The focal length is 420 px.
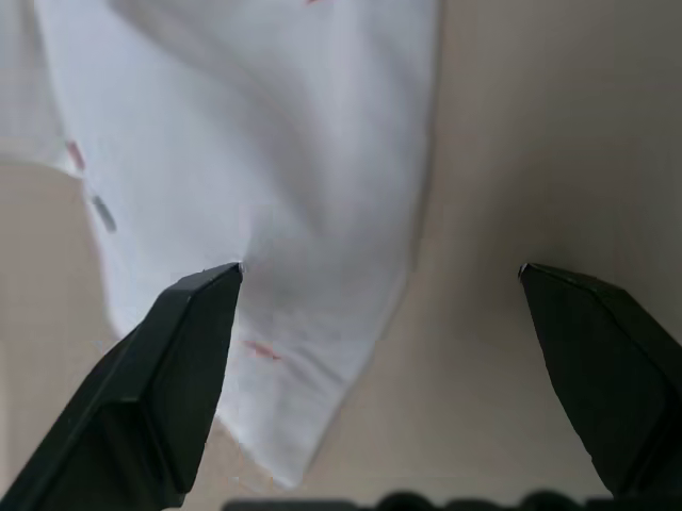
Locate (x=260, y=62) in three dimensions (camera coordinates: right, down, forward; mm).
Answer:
(-18, -46, 100)

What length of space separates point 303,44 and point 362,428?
0.325 feet

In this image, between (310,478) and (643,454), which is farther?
(310,478)

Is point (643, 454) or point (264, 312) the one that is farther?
point (264, 312)

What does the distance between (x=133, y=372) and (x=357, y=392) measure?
67 mm

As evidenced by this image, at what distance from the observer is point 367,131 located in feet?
0.305

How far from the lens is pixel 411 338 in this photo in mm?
105

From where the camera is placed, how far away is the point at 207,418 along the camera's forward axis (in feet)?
0.259

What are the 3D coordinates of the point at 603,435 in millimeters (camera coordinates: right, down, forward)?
(46, 31, 72)

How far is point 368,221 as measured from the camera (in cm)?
9.8

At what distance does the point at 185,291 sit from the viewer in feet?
0.250

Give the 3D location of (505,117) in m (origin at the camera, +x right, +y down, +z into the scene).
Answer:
(0.035, -0.029, 0.087)

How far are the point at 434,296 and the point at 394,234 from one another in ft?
0.059

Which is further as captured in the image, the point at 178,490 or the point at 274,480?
the point at 274,480

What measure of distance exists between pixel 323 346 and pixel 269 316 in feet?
0.054

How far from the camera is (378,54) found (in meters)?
0.090

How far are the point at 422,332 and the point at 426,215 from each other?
0.094ft

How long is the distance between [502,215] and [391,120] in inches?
1.26

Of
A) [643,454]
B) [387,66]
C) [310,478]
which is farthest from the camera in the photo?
[310,478]

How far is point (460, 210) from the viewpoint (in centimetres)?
9.5

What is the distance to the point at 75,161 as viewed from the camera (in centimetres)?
15.3

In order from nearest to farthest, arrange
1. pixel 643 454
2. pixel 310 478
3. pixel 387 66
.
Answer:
pixel 643 454 < pixel 387 66 < pixel 310 478

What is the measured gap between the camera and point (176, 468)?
6.7 centimetres
